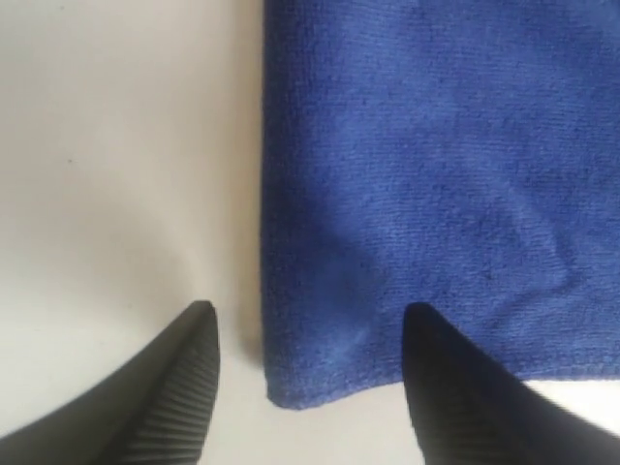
Prompt: What translation of the gripper, in its own frame, lands the fingertips on the deep blue terry cloth towel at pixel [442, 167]?
Response: right by 0.037 meters, up by 0.038 meters, forward by 0.026 meters

